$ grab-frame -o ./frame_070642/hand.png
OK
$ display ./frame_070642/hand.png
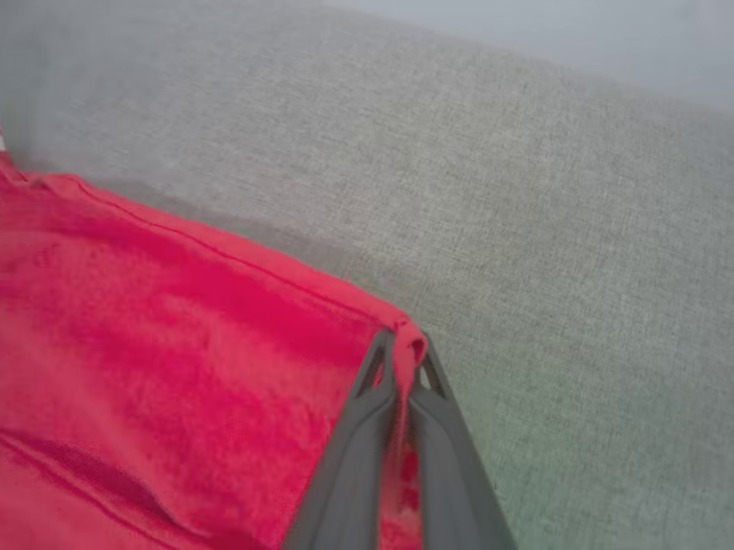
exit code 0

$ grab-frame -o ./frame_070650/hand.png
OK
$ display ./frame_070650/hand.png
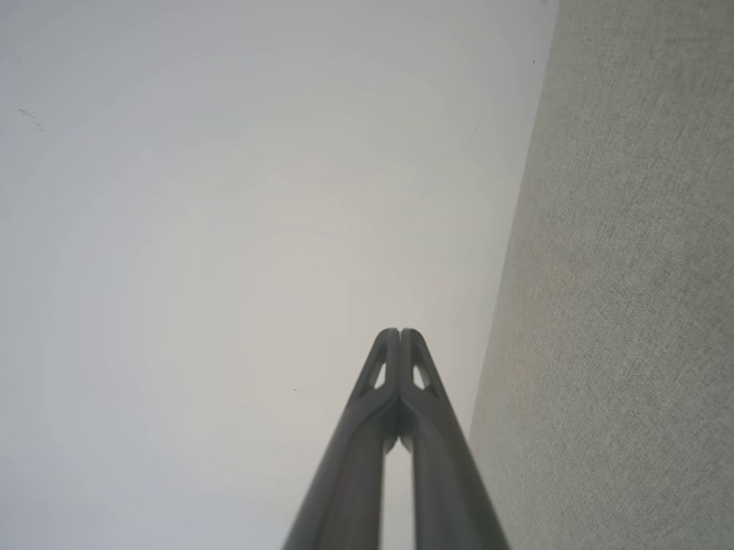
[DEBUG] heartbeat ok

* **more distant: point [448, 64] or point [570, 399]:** Point [448, 64].
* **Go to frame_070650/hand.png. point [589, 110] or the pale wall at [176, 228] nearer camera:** Point [589, 110].
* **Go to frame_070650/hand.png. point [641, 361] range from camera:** 0.17 m.
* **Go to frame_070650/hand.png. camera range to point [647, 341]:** 0.17 m.
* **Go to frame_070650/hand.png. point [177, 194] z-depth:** 0.49 m.
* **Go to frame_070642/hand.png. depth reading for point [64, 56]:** 0.24 m.
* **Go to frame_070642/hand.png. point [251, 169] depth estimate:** 0.19 m.
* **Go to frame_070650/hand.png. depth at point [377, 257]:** 0.53 m.
